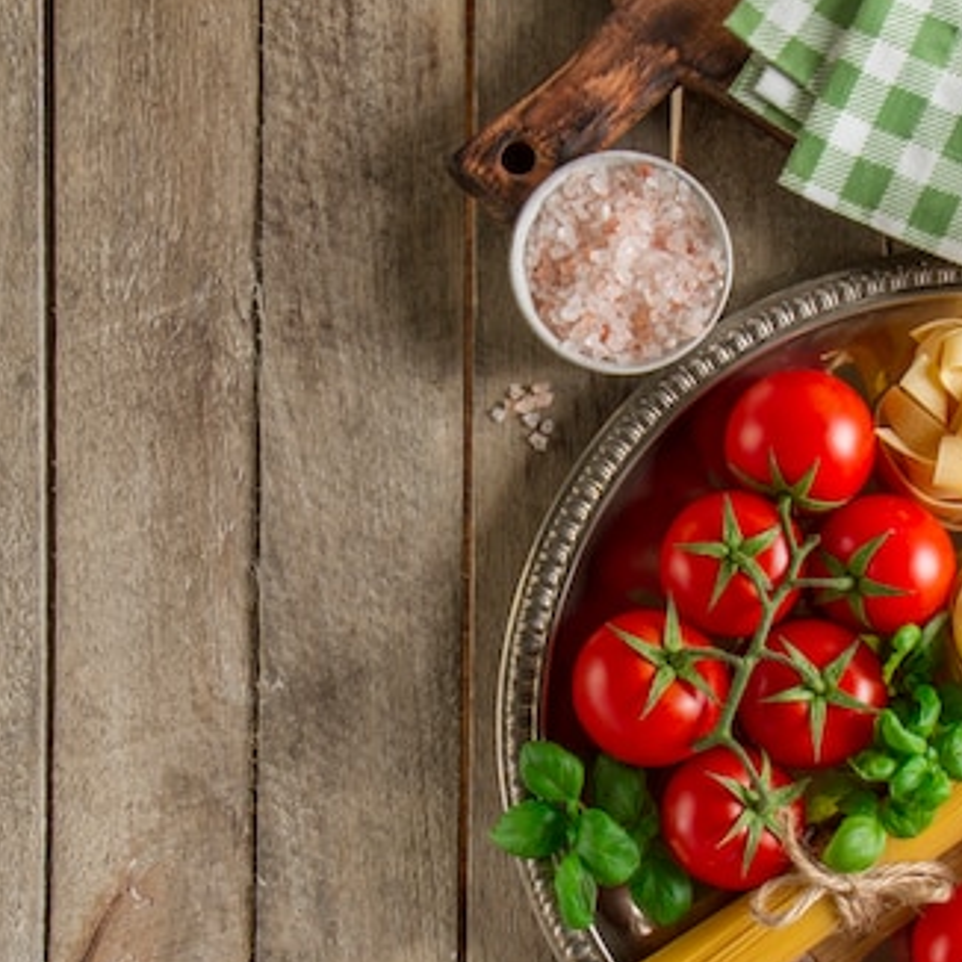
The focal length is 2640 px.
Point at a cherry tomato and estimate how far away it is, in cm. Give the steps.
Location: (647, 686)
Endpoints: (615, 618), (686, 756)
Size in the image = √((686 - 615)² + (756 - 618)²) = 155 px
Real size ≈ 4.2 cm
Distance = focal length × real size / size in the image = 2640 × 4.2 / 155 = 71.5 cm
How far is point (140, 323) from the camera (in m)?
0.79
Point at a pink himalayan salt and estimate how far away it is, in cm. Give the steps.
Location: (627, 264)
Endpoints: (579, 172), (671, 352)
Size in the image = √((671 - 579)² + (352 - 172)²) = 202 px
Real size ≈ 5.7 cm
Distance = focal length × real size / size in the image = 2640 × 5.7 / 202 = 74.5 cm
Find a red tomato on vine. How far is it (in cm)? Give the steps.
Location: (801, 438)
Endpoints: (730, 414), (871, 461)
Size in the image = √((871 - 730)² + (461 - 414)²) = 149 px
Real size ≈ 4.1 cm
Distance = focal length × real size / size in the image = 2640 × 4.1 / 149 = 72.6 cm
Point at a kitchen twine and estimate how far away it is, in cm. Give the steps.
Location: (848, 889)
Endpoints: (751, 895), (954, 886)
Size in the image = √((954 - 751)² + (895 - 886)²) = 203 px
Real size ≈ 5.6 cm
Distance = focal length × real size / size in the image = 2640 × 5.6 / 203 = 72.8 cm
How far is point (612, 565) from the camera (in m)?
0.76
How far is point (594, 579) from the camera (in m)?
0.76
